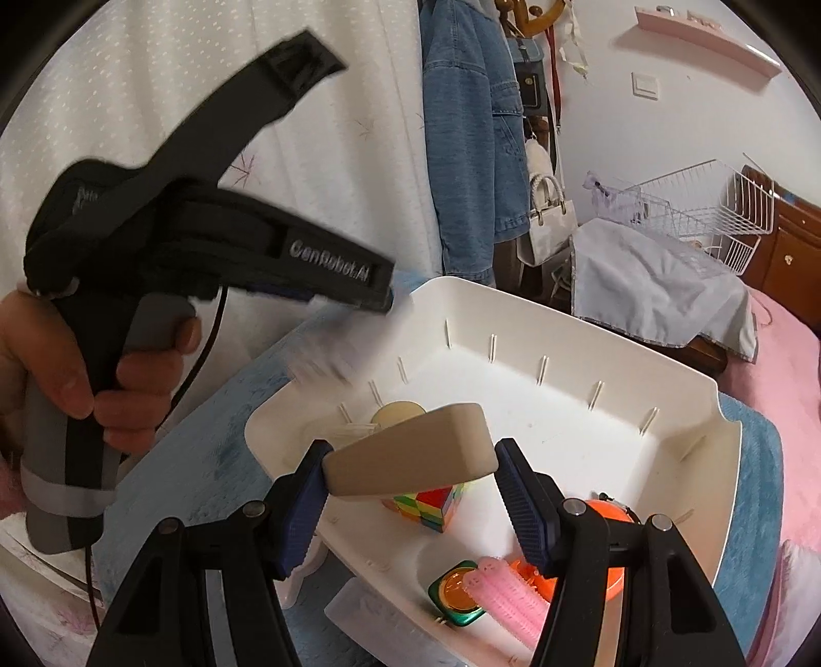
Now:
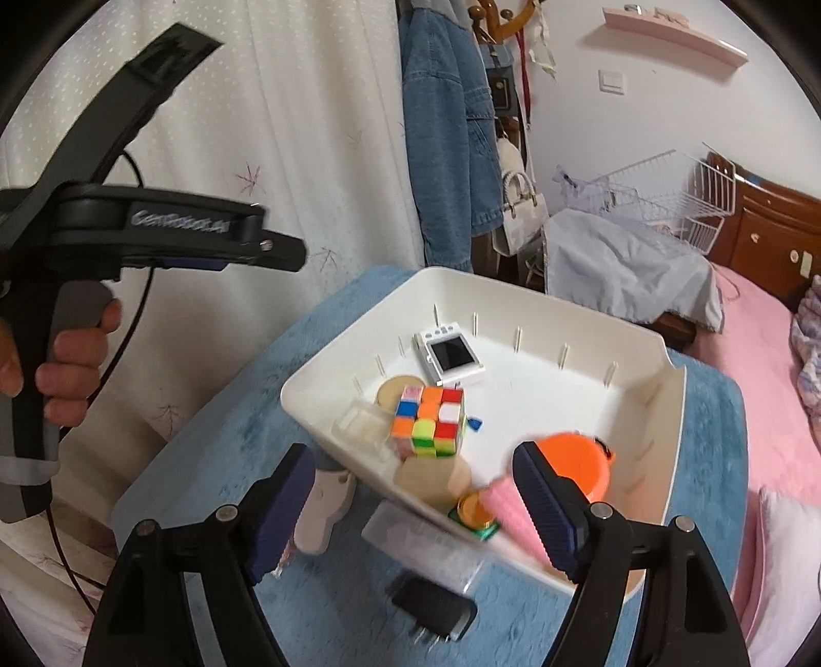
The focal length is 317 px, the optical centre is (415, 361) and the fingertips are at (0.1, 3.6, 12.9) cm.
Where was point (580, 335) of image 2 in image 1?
[613, 368]
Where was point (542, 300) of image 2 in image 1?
[570, 323]
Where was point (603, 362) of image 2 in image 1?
[640, 405]
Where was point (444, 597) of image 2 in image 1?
out of view
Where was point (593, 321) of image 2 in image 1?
[629, 352]
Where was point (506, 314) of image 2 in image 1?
[527, 336]
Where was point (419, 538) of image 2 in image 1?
[387, 628]
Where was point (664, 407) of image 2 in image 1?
[709, 468]
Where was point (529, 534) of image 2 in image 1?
[518, 625]
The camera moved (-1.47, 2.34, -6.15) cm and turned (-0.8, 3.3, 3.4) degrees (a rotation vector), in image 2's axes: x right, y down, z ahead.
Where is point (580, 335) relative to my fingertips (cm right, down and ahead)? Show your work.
Same point in image 1: (613, 368)
Lens distortion: too large to triangulate
Depth by eye ≈ 29.8 cm
Right of the camera ≈ 17.2 cm
Down from the camera ≈ -2.8 cm
From the fingertips = (right, down, depth) - fingertips = (17.2, -2.8, 29.8) - (0.1, 3.6, 12.9) = (17.1, -6.4, 16.9) cm
Would the fingertips close on that exact spot? no
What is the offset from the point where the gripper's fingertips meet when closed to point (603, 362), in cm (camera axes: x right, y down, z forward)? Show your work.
Same point in image 1: (640, 405)
Lens distortion: too large to triangulate
Depth by eye ≈ 29.6 cm
Right of the camera ≈ 20.1 cm
Down from the camera ≈ 0.1 cm
From the fingertips = (right, down, depth) - fingertips = (20.1, 0.1, 29.6) - (0.1, 3.6, 12.9) = (20.0, -3.5, 16.7) cm
Would the fingertips close on that exact spot? no
